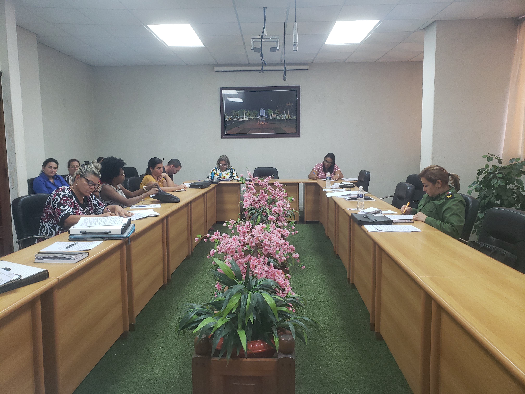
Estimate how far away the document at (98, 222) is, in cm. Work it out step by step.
Opposite edges: (78, 222), (126, 220)
Physical size: about 33.5 cm
Size in the image = sqrt((126 - 78)^2 + (222 - 220)^2) = 48 px
Focal length: about 390 px
Depth = focal length * physical size / size in the image = 390 * 33.5 / 48 = 272.2 cm
